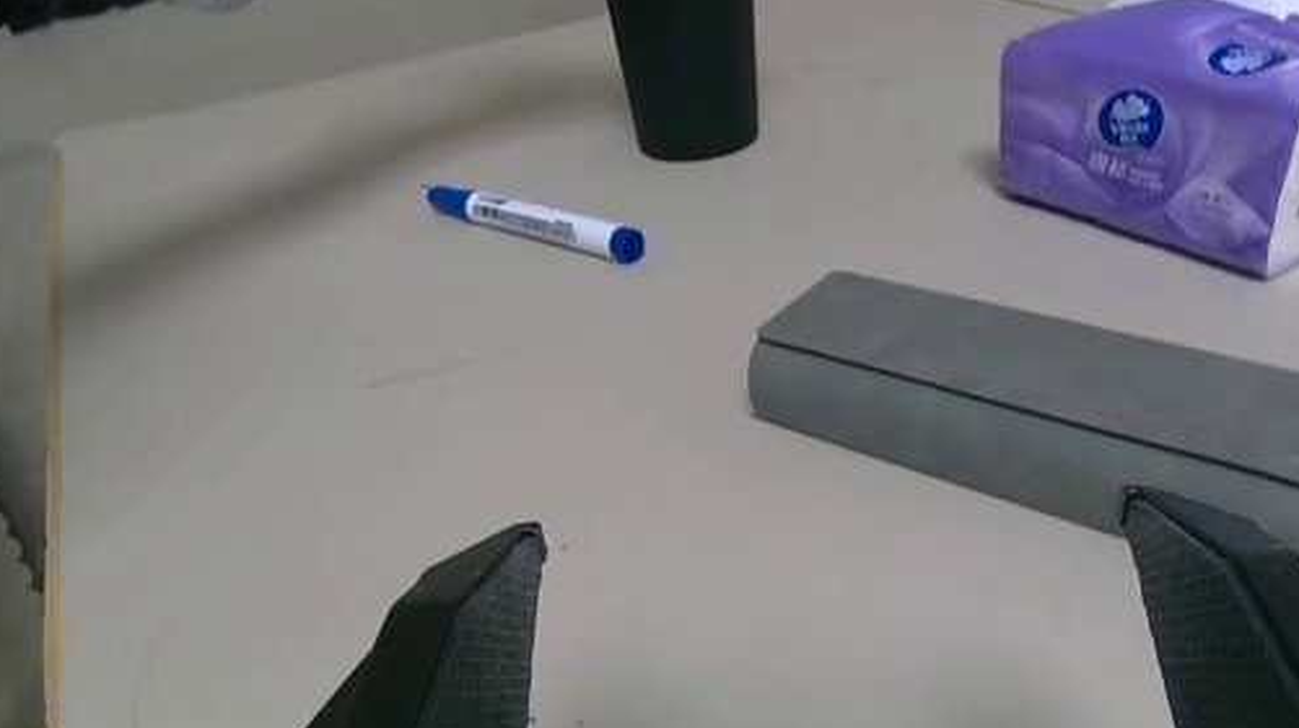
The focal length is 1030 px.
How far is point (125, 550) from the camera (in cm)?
28.4
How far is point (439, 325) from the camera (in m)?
0.38
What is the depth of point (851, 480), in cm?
27.7
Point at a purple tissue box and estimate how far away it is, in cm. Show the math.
Location: (1217, 130)
Edges: (1199, 254), (1232, 5)
Apparent size = √((1232 − 1199)² + (254 − 5)²) = 251 px
True size ≈ 8.4 cm
Distance = focal length × true size / apparent size = 1030 × 8.4 / 251 = 34.5 cm
